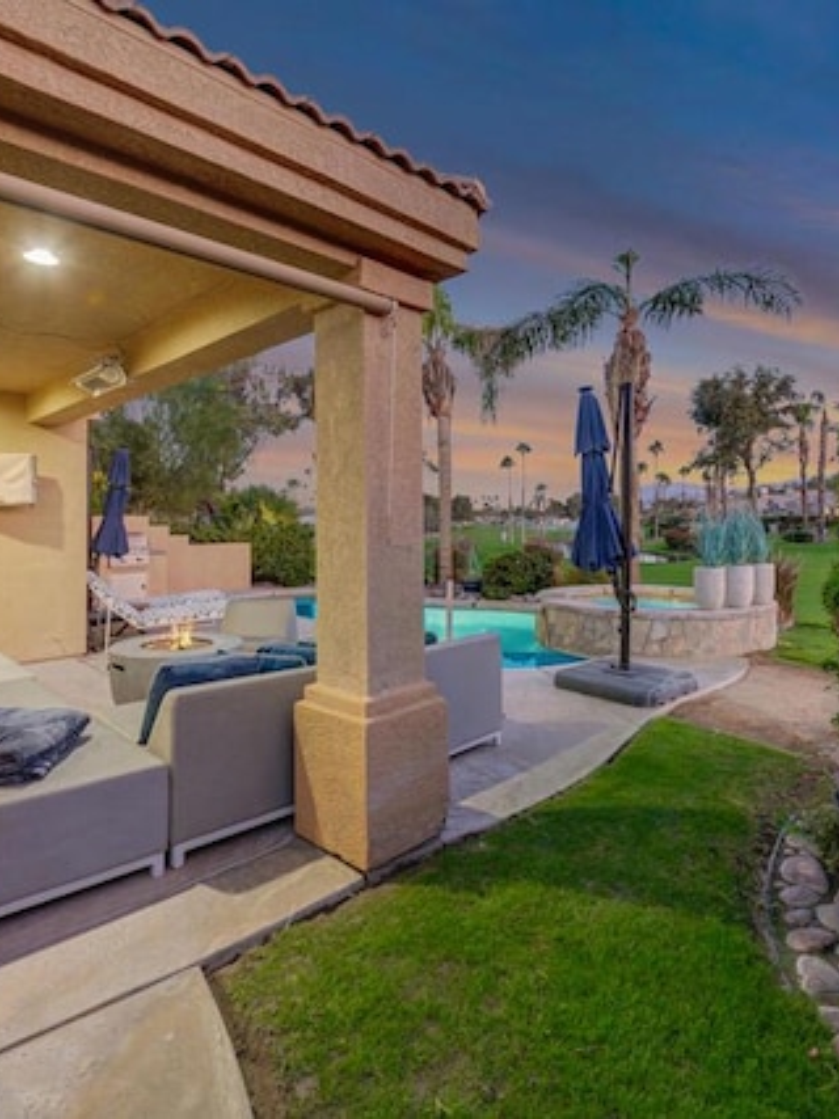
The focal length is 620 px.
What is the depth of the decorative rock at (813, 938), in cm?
302.7
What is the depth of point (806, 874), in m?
3.575
